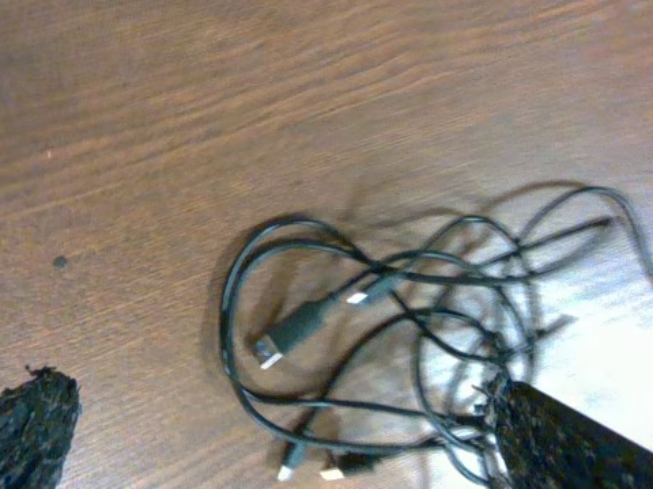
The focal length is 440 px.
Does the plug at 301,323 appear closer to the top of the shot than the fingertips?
Yes
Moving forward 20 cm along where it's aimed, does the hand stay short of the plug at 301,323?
No
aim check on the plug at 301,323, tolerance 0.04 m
No
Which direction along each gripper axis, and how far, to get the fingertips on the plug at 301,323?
0.4 cm to the right, then 5.9 cm down, then 10.9 cm forward
